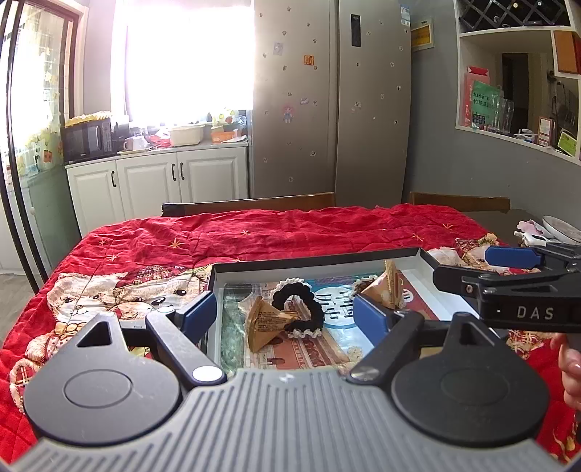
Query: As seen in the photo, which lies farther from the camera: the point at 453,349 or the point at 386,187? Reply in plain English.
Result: My answer is the point at 386,187.
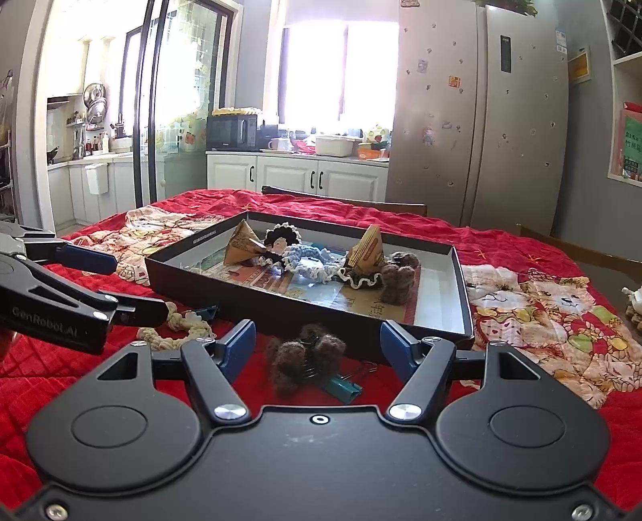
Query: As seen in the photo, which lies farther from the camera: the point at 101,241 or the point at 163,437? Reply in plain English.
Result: My answer is the point at 101,241.
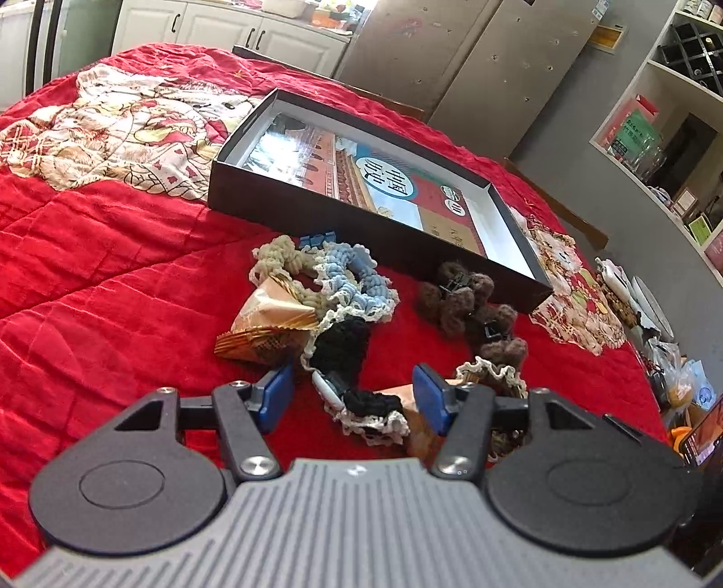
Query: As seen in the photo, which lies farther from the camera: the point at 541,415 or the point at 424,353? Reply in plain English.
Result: My answer is the point at 424,353.
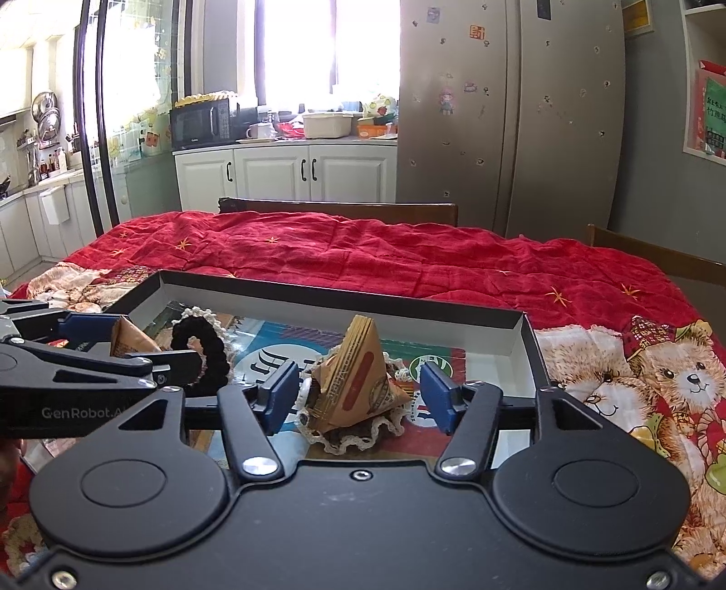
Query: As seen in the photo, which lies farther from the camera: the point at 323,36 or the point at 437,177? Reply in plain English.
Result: My answer is the point at 323,36.
